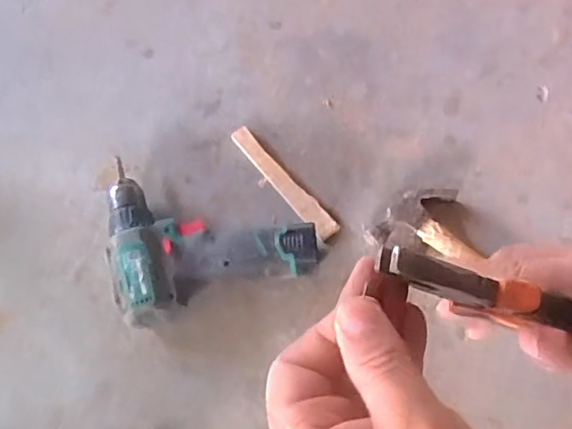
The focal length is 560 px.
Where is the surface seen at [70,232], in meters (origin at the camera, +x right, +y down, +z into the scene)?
(-0.232, 0.020, 0.608)

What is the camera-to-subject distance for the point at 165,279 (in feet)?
1.756

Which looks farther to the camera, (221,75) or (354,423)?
(221,75)

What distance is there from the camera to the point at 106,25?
28.80 inches

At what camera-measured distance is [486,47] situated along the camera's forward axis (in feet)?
2.247

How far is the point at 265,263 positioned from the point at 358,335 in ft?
1.058

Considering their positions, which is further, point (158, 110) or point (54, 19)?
point (54, 19)

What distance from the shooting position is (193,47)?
2.352 feet

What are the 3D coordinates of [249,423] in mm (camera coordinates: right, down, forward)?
(-34, 192, 512)

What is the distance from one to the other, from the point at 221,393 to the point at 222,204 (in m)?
0.199

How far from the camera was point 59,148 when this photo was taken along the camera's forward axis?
65.3cm

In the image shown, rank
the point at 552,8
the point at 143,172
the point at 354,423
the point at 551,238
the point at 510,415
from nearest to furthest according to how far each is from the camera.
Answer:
the point at 354,423 < the point at 510,415 < the point at 551,238 < the point at 143,172 < the point at 552,8

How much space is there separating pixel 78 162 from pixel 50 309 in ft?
0.567

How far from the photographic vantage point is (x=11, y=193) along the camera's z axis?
0.629 metres

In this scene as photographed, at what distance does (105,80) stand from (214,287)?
12.21 inches

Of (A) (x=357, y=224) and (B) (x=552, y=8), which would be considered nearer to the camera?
(A) (x=357, y=224)

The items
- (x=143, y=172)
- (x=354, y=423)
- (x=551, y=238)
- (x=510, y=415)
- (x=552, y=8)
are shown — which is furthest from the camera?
(x=552, y=8)

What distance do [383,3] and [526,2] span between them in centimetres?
18.8

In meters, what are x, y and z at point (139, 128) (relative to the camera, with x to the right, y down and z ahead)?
(-0.172, -0.101, 0.661)

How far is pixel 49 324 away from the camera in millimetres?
564

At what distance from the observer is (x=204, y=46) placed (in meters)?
0.717

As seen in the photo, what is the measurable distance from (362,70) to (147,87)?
265 millimetres

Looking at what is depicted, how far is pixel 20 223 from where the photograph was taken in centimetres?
61.4
